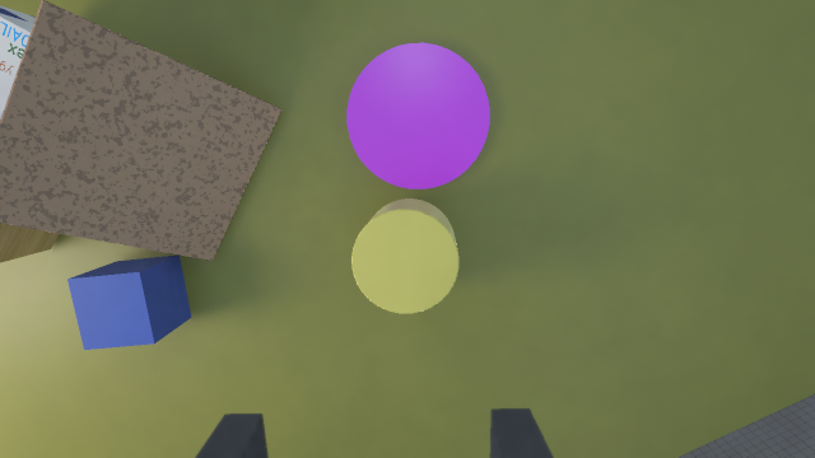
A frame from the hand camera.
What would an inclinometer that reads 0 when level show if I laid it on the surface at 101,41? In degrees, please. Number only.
44
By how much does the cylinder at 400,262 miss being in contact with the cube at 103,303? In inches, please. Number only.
5.0
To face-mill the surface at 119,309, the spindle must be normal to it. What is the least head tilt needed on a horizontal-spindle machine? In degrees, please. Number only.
90
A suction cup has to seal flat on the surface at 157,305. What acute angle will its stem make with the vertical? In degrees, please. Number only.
90
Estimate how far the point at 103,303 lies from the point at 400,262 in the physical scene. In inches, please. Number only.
7.1
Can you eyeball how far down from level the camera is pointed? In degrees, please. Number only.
80
